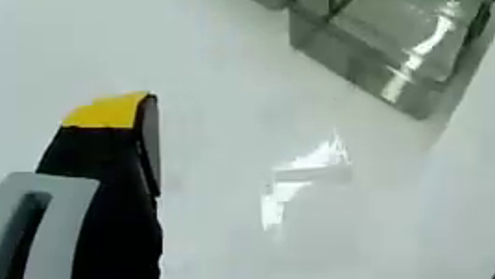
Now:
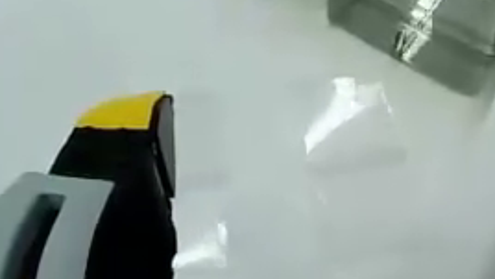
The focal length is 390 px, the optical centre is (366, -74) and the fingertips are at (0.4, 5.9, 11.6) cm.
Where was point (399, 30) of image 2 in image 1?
[359, 56]
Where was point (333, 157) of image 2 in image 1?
[294, 179]
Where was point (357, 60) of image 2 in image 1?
[317, 84]
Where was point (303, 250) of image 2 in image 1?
[267, 267]
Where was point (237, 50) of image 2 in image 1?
[204, 72]
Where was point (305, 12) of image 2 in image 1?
[269, 37]
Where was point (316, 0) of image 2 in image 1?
[279, 26]
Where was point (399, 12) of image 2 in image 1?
[359, 39]
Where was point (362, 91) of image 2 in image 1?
[321, 115]
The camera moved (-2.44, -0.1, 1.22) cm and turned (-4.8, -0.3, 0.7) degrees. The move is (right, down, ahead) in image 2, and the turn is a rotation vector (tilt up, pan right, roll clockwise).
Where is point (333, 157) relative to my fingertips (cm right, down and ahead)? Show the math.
Same point in image 1: (294, 179)
Lens distortion: too large to triangulate
Depth ~ 18.0 cm
Right of the camera ~ -1.8 cm
Down from the camera ~ 12.3 cm
From the fingertips = (right, down, depth) - fingertips = (-1.8, 12.3, 18.0) - (0.4, 5.9, 11.6) = (-2.2, 6.4, 6.4) cm
Between the fingers? no
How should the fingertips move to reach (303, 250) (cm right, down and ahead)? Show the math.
Same point in image 1: (267, 267)
Lens distortion: too large to triangulate
Depth ~ 13.5 cm
Right of the camera ~ -3.0 cm
Down from the camera ~ 15.4 cm
From the fingertips = (right, down, depth) - fingertips = (-3.0, 15.4, 13.5) - (0.4, 5.9, 11.6) = (-3.4, 9.5, 1.9) cm
Between the fingers? no
